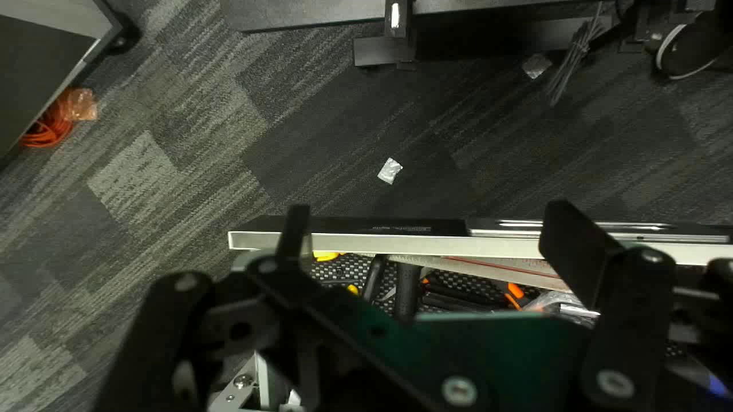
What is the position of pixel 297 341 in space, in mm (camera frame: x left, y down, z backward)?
(17, 32, -100)

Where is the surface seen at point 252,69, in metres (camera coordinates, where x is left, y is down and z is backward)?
(0.359, -0.430, -1.308)

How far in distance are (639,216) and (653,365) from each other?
127.3 centimetres

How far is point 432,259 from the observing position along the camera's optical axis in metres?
0.408

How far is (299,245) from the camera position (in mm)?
130

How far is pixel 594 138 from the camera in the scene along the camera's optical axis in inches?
44.65

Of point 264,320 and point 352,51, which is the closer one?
point 264,320

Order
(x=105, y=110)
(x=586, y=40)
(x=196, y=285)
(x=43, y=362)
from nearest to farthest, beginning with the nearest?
(x=196, y=285) → (x=586, y=40) → (x=105, y=110) → (x=43, y=362)

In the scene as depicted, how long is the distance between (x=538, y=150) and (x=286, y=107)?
75.9 cm

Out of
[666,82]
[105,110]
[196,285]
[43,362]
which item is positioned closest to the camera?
[196,285]

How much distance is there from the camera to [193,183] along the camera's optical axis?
143.1 cm

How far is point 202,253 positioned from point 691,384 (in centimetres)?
154.4

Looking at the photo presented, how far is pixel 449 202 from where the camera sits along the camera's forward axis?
1.253 metres

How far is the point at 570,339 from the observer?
0.244ft

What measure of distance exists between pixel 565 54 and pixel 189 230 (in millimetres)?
1292

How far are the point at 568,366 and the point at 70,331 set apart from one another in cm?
203.9

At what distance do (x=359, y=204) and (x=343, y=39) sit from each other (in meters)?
0.493

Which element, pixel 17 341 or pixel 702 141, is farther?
pixel 17 341

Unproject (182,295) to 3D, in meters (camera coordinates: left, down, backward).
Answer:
(0.044, 0.021, -0.100)

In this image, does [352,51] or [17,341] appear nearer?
[352,51]

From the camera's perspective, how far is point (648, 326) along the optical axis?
0.272 feet

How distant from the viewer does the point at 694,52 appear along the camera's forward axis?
1026 millimetres

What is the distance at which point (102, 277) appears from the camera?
157.6cm
